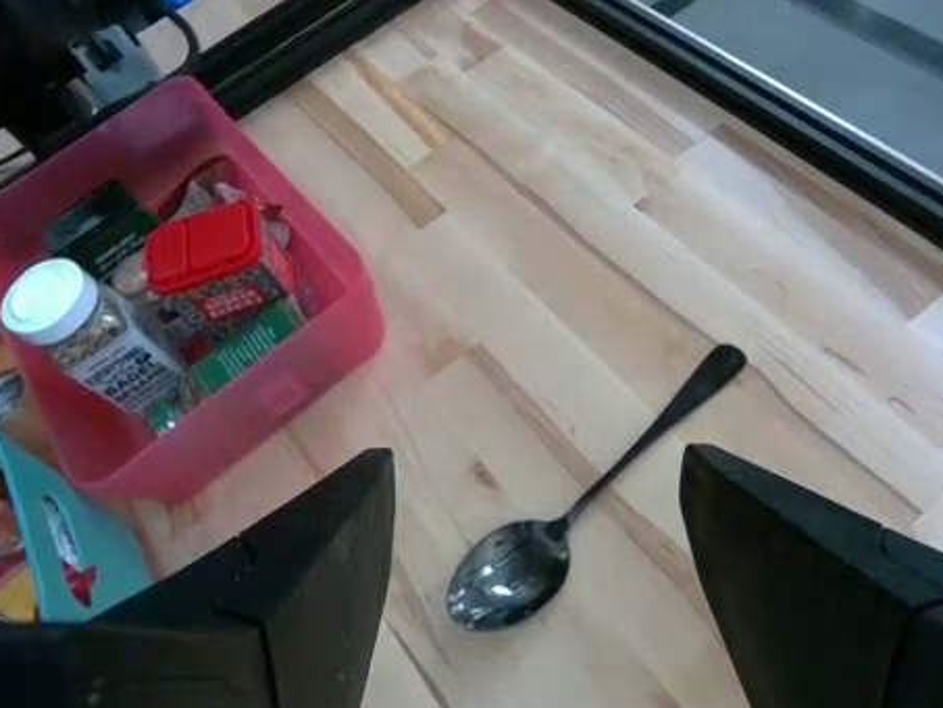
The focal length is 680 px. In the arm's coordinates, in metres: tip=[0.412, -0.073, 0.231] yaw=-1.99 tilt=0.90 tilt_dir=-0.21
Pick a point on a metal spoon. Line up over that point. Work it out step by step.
Metal spoon: pixel (517, 571)
Spot straight below the gripper: (639, 659)
Error right in the image ≈ -0.052 m
Error up in the image ≈ 0.039 m
Image right, in the arm's axes = (cos(yaw), sin(yaw)) = (cos(-1.99), sin(-1.99)) = (-0.407, -0.913)
Image up, in the arm's axes = (-sin(yaw), cos(yaw)) = (0.913, -0.407)
Move = error right * image right + error up * image up = -0.052 * (-0.407, -0.913) + 0.039 * (0.913, -0.407) = (0.057, 0.032) m
New position = tip + move = (0.412, -0.073) + (0.057, 0.032) = (0.469, -0.041) m
Length of the move = sqrt(0.057^2 + 0.032^2) = 0.065 m
Lined up before the move (within 0.02 m)? 0.065 >= 0.02, so no
